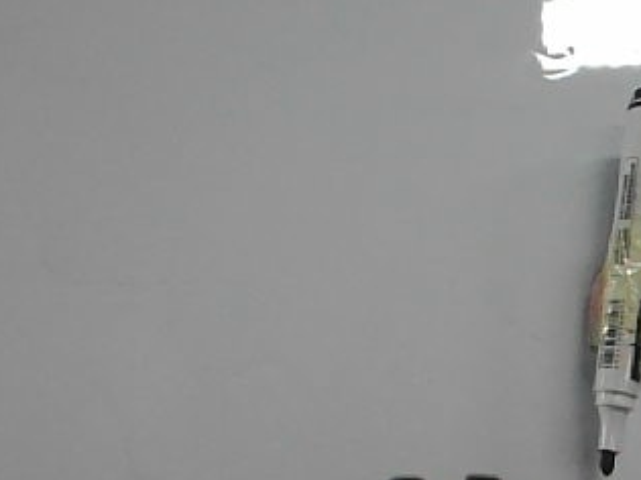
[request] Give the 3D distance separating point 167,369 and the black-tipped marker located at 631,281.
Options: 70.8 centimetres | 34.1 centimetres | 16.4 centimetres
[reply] 16.4 centimetres
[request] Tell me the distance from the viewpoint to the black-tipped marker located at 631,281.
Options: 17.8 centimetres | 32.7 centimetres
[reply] 32.7 centimetres
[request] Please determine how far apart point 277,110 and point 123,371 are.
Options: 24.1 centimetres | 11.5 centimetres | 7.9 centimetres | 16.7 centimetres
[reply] 11.5 centimetres
